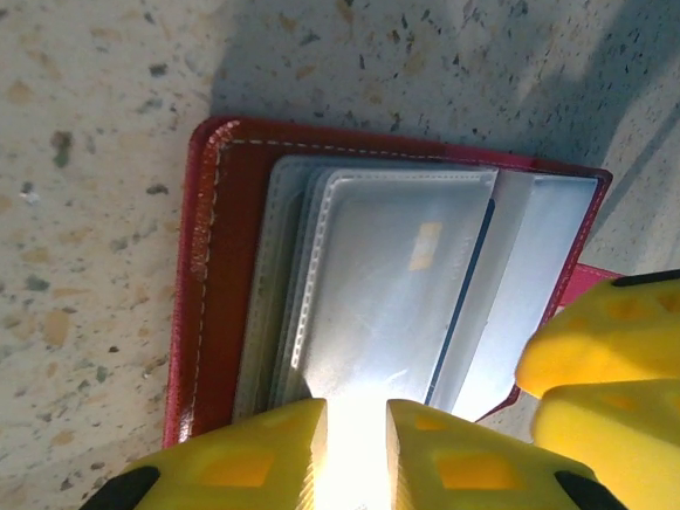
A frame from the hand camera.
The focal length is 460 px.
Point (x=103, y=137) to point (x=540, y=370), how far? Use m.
0.109

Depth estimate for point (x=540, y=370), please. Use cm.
11.5

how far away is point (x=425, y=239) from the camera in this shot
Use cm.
9.7

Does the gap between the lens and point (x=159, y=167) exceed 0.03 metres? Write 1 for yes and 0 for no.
1

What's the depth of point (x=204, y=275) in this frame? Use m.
0.070

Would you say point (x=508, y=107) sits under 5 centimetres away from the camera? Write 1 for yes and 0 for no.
0

